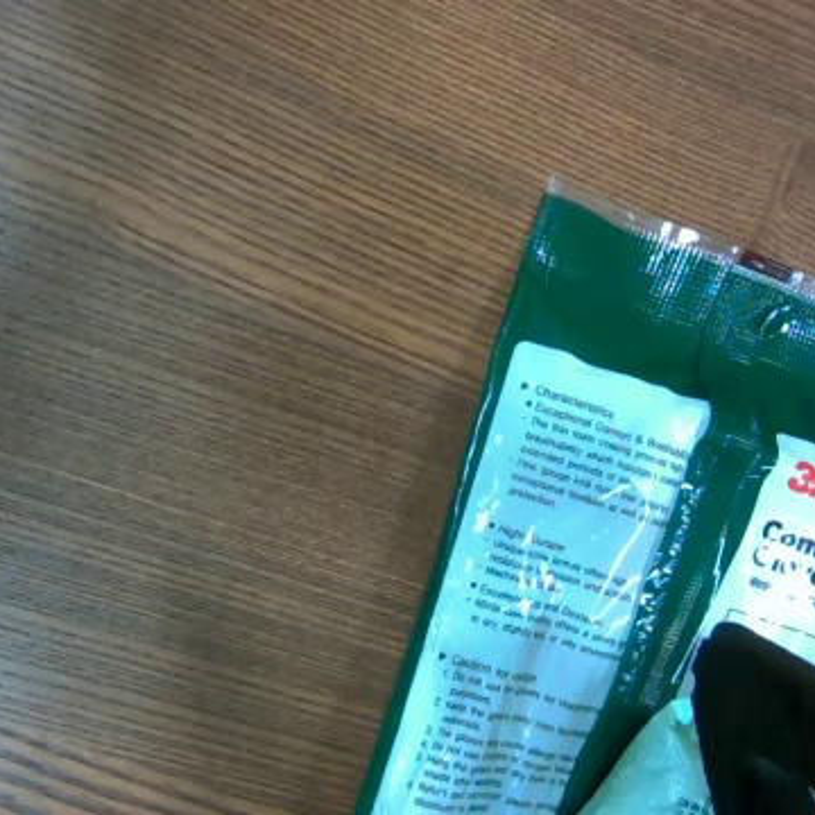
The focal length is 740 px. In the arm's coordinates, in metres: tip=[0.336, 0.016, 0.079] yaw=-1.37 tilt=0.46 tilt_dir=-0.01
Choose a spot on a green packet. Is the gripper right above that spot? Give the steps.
Green packet: pixel (714, 474)
Going straight down, the gripper lands at: (280, 540)
Offset right in the picture: about 0.109 m
Offset up in the picture: about 0.019 m
Picture right, in the arm's axes = (cos(yaw), sin(yaw)) = (cos(-1.37), sin(-1.37)) = (0.199, -0.980)
Picture up, in the arm's axes = (-sin(yaw), cos(yaw)) = (0.980, 0.199)
Move = offset right * picture right + offset up * picture up = 0.109 * (0.199, -0.980) + 0.019 * (0.980, 0.199) = (0.040, -0.103) m
Target = tip + move = (0.336, 0.016) + (0.040, -0.103) = (0.376, -0.087) m
Length of the move = sqrt(0.040^2 + (-0.103)^2) = 0.110 m
Lined up (within 0.02 m)? 0.110 >= 0.02, so no
